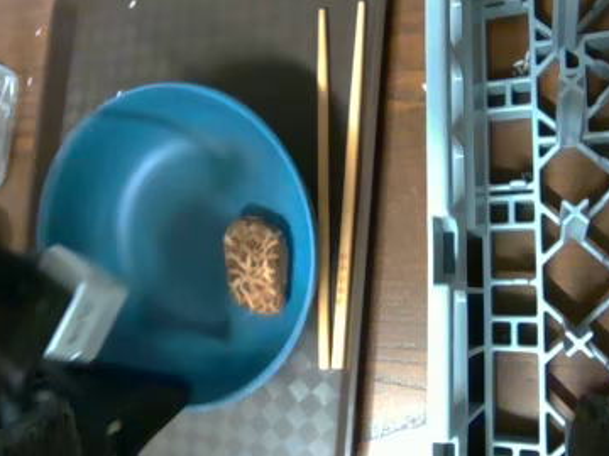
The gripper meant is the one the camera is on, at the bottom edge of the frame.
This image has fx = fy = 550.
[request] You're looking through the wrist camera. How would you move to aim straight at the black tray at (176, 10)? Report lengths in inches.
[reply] 4.8 left / 2.3 up
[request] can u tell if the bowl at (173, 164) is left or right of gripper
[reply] left
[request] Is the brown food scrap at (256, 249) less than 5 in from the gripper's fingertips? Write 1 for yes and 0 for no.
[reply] 0
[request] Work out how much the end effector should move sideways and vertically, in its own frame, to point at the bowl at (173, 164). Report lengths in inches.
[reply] 4.4 left / 1.5 down
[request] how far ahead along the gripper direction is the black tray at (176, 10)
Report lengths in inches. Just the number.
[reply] 15.6
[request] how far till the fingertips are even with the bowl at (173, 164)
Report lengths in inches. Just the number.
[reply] 11.9
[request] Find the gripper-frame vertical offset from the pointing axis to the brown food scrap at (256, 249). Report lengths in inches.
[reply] 2.9 down
